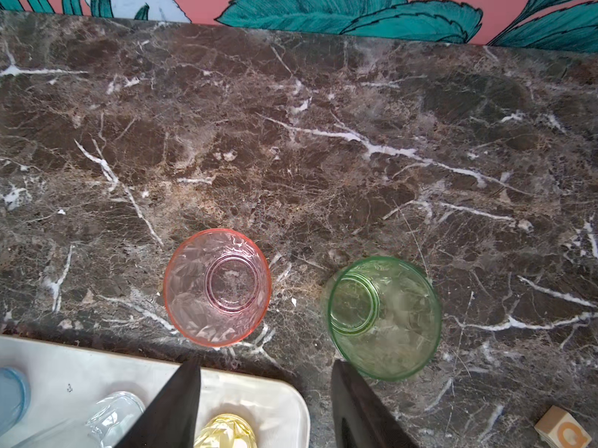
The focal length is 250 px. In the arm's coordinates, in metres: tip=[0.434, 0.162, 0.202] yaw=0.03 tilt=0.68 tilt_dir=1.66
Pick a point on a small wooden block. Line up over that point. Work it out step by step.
Small wooden block: at (559, 430)
Where the gripper would land: (267, 319)
Gap right in the picture ≈ 0.279 m
Gap up in the picture ≈ -0.093 m
Picture right, in the arm's axes = (cos(yaw), sin(yaw)) = (cos(0.03), sin(0.03)) = (1.000, 0.030)
Picture up, in the arm's axes = (-sin(yaw), cos(yaw)) = (-0.030, 1.000)
Move = gap right · picture right + gap up · picture up = 0.279 · (1.000, 0.030) + (-0.093) · (-0.030, 1.000) = (0.282, -0.085) m
New position = tip + move = (0.434, 0.162) + (0.282, -0.085) = (0.716, 0.077) m
Length of the move = √(0.282² + (-0.085)²) = 0.295 m
Already lined up (within 0.02 m)? 0.295 ≥ 0.02, so no
